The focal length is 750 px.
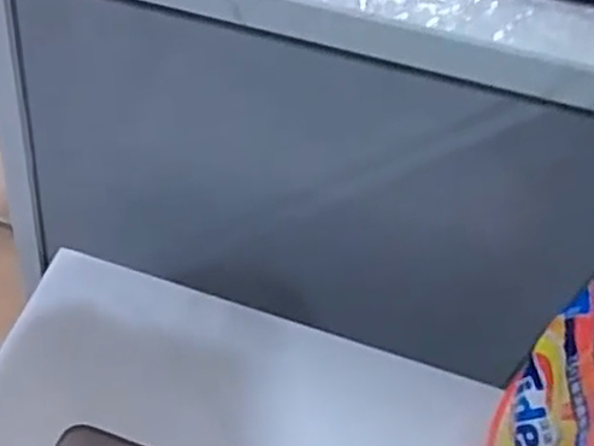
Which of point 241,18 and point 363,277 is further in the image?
point 363,277

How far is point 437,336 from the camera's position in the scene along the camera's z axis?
2.733 ft

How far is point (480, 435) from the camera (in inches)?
26.83

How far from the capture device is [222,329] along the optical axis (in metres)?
0.722

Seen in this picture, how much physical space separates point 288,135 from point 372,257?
0.168 m

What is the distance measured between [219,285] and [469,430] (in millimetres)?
302

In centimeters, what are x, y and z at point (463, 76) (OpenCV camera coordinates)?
(12.2, -11.1, 61.8)

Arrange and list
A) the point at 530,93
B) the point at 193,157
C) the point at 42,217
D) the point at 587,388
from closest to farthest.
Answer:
the point at 587,388 → the point at 530,93 → the point at 193,157 → the point at 42,217

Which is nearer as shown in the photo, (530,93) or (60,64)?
(530,93)

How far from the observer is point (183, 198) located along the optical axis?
784mm

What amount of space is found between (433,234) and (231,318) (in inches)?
8.24

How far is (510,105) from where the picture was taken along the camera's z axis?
2.074 feet

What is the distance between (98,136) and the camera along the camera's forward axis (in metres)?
0.756

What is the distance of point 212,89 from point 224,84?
1.4 cm

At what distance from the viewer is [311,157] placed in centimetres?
71.6

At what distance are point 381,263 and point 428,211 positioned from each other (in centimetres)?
8.4

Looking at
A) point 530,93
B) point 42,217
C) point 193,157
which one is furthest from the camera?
point 42,217

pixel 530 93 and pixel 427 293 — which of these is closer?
pixel 530 93

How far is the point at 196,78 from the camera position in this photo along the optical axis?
67.6cm

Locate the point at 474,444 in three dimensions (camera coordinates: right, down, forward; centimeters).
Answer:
(14.7, 19.1, 67.6)

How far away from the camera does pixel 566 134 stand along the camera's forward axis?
2.111ft

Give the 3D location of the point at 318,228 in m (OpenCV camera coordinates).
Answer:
(0.018, 0.006, 0.775)

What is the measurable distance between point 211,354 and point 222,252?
146 millimetres
